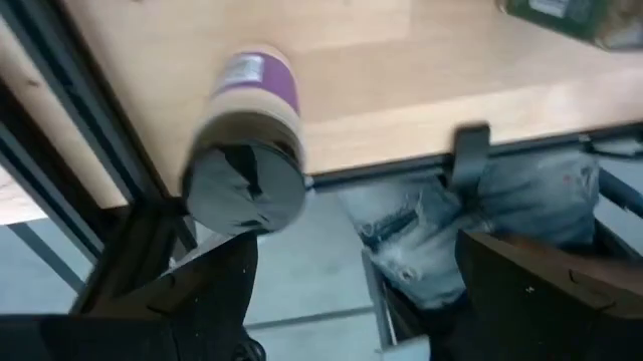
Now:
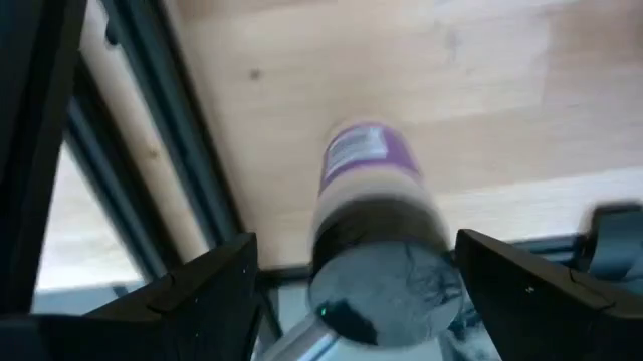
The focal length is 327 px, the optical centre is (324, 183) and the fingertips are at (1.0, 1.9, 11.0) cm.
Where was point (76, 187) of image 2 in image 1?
out of view
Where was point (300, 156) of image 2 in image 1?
[193, 87]
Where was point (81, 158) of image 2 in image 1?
out of view
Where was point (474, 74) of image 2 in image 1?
[352, 5]
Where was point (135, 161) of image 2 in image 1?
[11, 91]
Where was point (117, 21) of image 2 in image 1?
out of view
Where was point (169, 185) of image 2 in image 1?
[57, 116]
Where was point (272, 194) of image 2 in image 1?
[169, 123]
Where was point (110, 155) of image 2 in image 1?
out of view
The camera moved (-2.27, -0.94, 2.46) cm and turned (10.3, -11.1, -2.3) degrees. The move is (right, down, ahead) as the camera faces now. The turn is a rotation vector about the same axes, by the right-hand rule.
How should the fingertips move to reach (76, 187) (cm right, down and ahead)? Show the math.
Match in image 1: out of view, so can't triangulate
Estimated depth ≈ 20.7 cm
Right of the camera ≈ -15.9 cm
Down from the camera ≈ 0.2 cm
Offset = (right, down, depth) - fingertips = (-15.9, 0.2, 20.7) - (1.0, 1.9, 11.0) = (-16.9, -1.7, 9.7) cm
Between the fingers? no
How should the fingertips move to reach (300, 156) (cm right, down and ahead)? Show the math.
Match in image 1: (193, 87)
Lens distortion: small
Without the rotation = (193, 87) rotated by (-10.3, 11.1, 2.3) degrees = (268, 148)
Parallax in x = 268 - 300 = -32 px
Pixels from centre = 268 - 324 = -56 px
Depth = (focal length · move right - pixels from centre · move ahead) / parallax = (327 · (-2.27) - (-56) · 2.46) / (-32) = (-742.29 - (-137.76)) / (-32) = -604.53 / (-32) = 18.9 cm
Right of the camera = (x - centre x) · depth / focal length = (300 - 324) · 18.9 / 327 = -1.4 cm
Down from the camera = (y - centre y) · depth / focal length = (156 - 183) · 18.9 / 327 = -1.6 cm
Offset = (right, down, depth) - fingertips = (-1.4, -1.6, 18.9) - (1.0, 1.9, 11.0) = (-2.4, -3.5, 7.9) cm
Between the fingers? no
